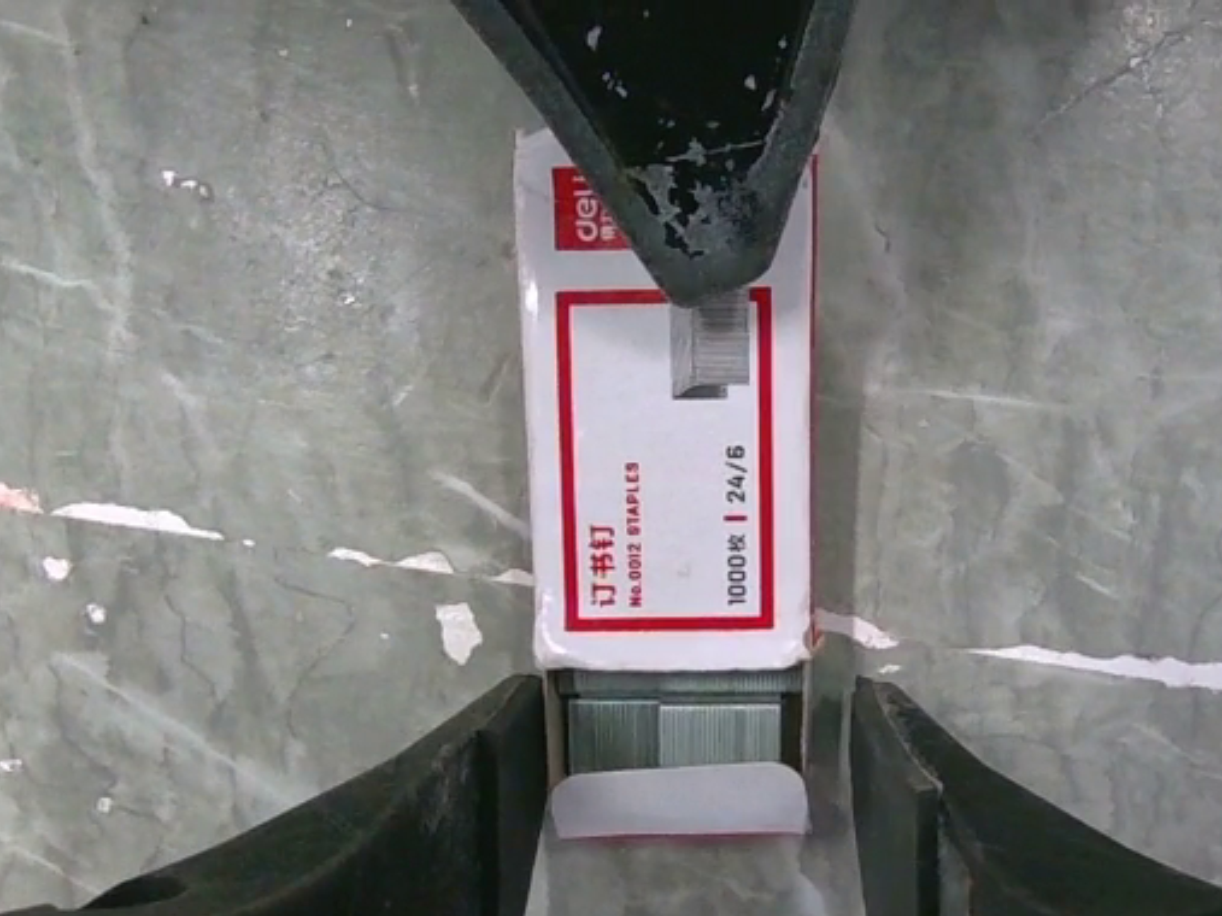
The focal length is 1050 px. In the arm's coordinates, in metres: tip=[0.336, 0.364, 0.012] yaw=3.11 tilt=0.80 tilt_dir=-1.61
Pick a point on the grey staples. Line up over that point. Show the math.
Grey staples: at (673, 731)
Where the gripper would land: (697, 704)
Offset right in the image ≈ -0.003 m
Offset up in the image ≈ -0.002 m
Image right, in the arm's axes = (cos(yaw), sin(yaw)) = (cos(3.11), sin(3.11)) = (-1.000, 0.032)
Image up, in the arm's axes = (-sin(yaw), cos(yaw)) = (-0.032, -1.000)
Move = offset right × image right + offset up × image up = -0.003 × (-1.000, 0.032) + (-0.002) × (-0.032, -1.000) = (0.003, 0.002) m
New position = tip + move = (0.336, 0.364) + (0.003, 0.002) = (0.339, 0.366) m
Length of the move = √(0.003² + 0.002²) = 0.004 m
Lined up before moving (within 0.02 m)? 0.004 < 0.02, so yes
